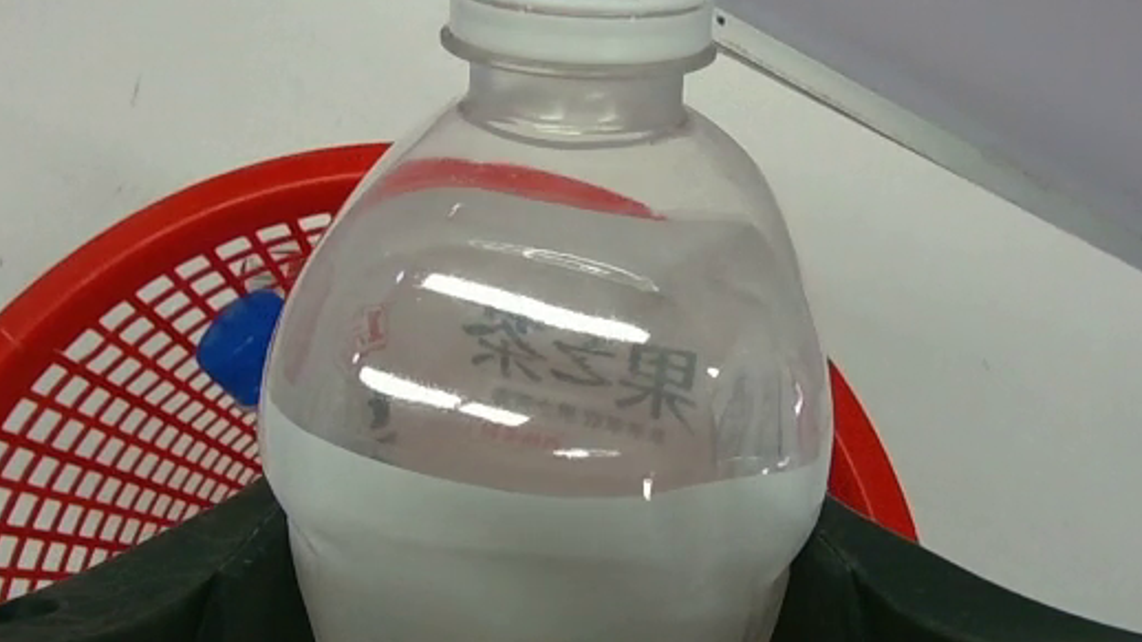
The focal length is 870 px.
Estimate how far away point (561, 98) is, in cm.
11.2
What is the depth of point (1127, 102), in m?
0.406
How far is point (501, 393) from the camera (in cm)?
10.3
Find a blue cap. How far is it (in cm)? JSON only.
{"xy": [232, 351], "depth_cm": 23.5}
